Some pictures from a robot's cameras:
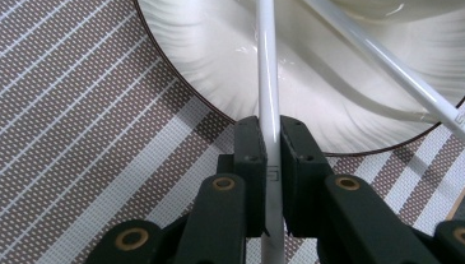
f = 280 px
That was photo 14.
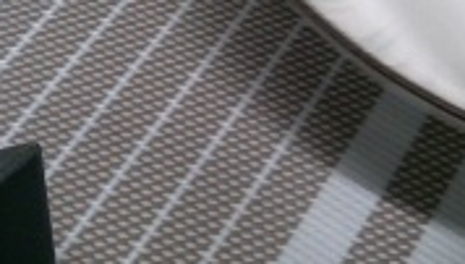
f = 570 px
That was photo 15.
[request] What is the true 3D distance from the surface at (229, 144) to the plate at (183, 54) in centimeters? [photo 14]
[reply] 4.8 cm
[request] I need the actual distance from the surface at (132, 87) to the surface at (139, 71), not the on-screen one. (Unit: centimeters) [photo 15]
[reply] 0.4 cm
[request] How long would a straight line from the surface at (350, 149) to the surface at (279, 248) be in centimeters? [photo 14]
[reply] 5.6 cm
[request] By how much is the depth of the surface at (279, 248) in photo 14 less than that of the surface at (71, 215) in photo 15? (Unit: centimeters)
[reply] 3.5 cm
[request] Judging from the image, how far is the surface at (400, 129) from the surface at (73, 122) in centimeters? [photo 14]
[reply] 15.1 cm
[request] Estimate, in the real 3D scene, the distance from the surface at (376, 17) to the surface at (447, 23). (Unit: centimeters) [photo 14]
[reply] 6.4 cm
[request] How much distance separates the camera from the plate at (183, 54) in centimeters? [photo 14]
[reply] 12.0 cm
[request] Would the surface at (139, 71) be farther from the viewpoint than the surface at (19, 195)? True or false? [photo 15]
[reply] true
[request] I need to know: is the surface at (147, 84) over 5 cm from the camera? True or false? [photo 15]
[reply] true
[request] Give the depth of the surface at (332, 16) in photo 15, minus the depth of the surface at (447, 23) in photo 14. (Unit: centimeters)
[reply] -3.3 cm
